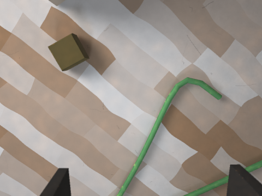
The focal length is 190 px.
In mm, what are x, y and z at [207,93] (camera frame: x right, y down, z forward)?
(76, -4, 184)

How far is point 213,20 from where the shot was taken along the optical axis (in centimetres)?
17.0

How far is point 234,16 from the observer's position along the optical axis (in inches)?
6.65

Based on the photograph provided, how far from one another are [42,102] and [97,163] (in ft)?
0.277

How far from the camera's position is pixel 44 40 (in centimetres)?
17.2

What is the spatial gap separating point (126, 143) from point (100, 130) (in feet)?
0.100

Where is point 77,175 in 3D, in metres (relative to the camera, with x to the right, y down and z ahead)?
(-0.059, 0.085, 0.202)

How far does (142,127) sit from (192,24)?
0.110 meters

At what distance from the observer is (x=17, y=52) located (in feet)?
0.571

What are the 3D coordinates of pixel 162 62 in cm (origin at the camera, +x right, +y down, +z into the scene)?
(3.0, -3.4, 17.7)

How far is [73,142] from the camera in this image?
0.194 metres

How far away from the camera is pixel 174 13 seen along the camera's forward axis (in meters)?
0.168

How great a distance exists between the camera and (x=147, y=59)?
17.6cm

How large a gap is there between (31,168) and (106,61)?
14.2 centimetres

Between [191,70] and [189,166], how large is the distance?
0.339 feet

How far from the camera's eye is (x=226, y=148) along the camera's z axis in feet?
0.644

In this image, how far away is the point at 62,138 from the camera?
0.193 metres
